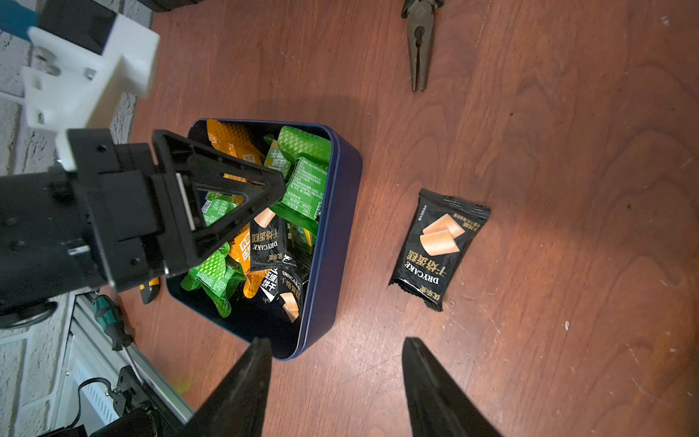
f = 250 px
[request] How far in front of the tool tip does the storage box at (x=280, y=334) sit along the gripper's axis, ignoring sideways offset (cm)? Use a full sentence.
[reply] Measured along the approach axis, the fingertips are short of the storage box at (x=280, y=334) by 10 cm.
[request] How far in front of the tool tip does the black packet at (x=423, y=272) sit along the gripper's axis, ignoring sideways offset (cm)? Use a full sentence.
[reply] Measured along the approach axis, the fingertips are short of the black packet at (x=423, y=272) by 10 cm.
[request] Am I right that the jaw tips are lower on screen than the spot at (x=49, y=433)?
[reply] No.
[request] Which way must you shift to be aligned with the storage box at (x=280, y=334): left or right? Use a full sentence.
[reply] In the photo, the storage box at (x=280, y=334) is found to the left of the gripper.
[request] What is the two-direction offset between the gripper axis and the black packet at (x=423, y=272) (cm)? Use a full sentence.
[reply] The alignment correction needed for the black packet at (x=423, y=272) in the gripper's own frame is 7 cm right and 4 cm down.
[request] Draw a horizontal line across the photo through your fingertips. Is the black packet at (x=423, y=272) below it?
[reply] No.
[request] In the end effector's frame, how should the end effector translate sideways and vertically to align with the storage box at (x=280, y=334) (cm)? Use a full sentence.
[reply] To line the gripper up with the storage box at (x=280, y=334) in its own frame, it should move 6 cm left and 11 cm down.
